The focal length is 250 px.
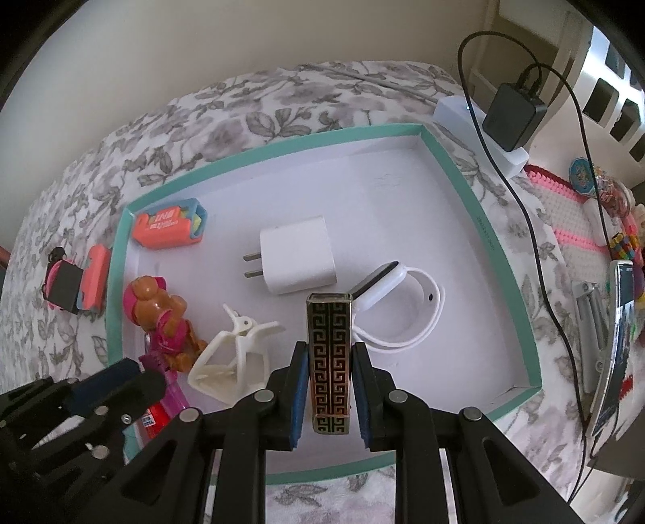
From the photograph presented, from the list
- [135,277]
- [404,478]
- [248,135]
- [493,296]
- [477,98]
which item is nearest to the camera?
[404,478]

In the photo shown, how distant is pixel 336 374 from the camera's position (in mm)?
114

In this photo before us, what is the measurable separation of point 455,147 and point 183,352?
306mm

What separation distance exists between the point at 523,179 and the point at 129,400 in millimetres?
377

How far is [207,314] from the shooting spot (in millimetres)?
164

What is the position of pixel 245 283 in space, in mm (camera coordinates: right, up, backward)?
(-58, 0, -169)

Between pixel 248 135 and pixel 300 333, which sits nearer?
pixel 300 333

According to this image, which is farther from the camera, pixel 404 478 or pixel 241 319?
pixel 241 319

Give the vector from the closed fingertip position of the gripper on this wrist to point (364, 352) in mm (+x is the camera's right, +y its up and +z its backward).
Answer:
(16, 5, 19)

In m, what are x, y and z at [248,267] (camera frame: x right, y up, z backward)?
(-0.057, 0.012, -0.174)

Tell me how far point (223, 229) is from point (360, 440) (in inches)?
7.24

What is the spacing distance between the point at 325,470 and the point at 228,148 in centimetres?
29.4

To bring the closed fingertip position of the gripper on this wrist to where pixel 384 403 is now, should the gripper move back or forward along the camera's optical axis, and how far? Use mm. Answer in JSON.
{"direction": "back", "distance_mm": 52}

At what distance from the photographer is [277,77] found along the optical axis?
0.275 metres

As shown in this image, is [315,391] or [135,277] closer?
[315,391]

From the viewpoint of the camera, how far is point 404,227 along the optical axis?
176 millimetres

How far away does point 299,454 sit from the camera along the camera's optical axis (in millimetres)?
131

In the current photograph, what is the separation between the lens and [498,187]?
19.0 centimetres

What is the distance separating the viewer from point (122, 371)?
0.296 ft

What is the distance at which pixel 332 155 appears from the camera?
0.649 feet

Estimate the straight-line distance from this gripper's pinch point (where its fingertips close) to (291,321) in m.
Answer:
0.040

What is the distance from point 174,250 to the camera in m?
0.183

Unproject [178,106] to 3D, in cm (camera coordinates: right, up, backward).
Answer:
(-25.1, 29.9, -28.1)

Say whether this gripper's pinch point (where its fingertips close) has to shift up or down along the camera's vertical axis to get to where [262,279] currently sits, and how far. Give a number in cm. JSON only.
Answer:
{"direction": "up", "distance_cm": 4.0}

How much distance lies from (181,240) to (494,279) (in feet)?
0.790

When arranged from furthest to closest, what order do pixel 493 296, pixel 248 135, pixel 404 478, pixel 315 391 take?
1. pixel 248 135
2. pixel 493 296
3. pixel 315 391
4. pixel 404 478

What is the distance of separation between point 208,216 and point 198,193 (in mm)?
30
